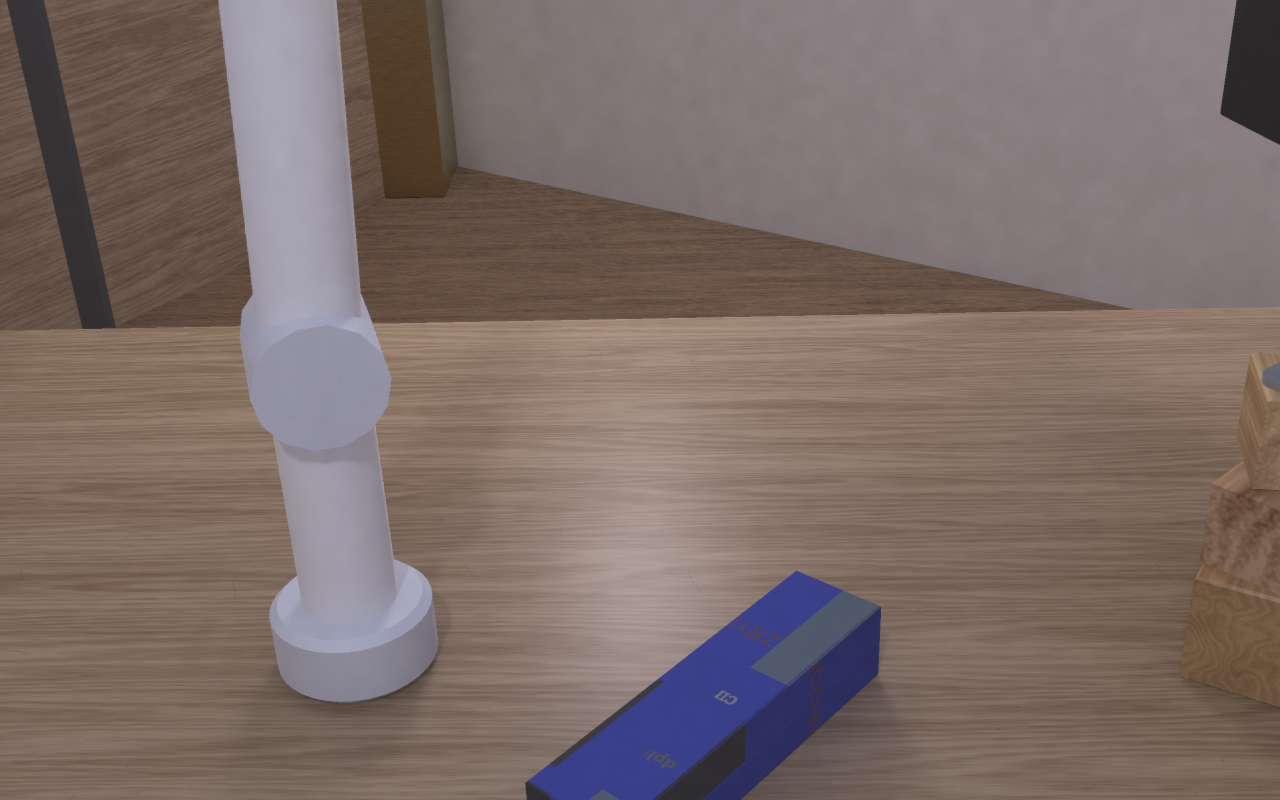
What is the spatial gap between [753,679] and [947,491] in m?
0.237

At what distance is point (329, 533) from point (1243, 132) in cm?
261.1

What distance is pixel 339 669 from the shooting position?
0.684 metres

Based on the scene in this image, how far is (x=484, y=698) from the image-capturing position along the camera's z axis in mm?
697

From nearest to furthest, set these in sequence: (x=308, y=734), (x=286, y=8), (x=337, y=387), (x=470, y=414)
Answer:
(x=286, y=8)
(x=337, y=387)
(x=308, y=734)
(x=470, y=414)

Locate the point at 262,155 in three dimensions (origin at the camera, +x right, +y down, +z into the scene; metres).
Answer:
(-0.143, -0.093, 0.590)

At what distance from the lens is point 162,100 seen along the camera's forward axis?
3232 mm

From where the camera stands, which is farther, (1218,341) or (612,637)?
(1218,341)

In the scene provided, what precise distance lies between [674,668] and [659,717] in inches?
1.24

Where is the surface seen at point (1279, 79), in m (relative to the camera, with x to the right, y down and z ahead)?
(0.400, -0.201, 0.973)

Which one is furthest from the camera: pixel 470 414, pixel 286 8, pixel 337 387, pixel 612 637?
pixel 470 414

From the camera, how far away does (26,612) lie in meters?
0.768

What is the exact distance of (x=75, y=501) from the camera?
2.820ft

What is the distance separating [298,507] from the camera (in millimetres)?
666

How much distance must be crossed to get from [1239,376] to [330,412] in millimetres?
574

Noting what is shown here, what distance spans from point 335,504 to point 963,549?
1.049 ft

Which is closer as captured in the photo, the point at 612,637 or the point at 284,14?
the point at 284,14

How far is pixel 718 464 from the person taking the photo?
86.8cm

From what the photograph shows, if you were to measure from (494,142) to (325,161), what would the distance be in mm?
3418

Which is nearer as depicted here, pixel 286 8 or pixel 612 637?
pixel 286 8

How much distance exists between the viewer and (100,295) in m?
2.698

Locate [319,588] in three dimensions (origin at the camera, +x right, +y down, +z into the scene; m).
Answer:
(-0.141, 0.083, 0.683)

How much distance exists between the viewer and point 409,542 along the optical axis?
0.811m
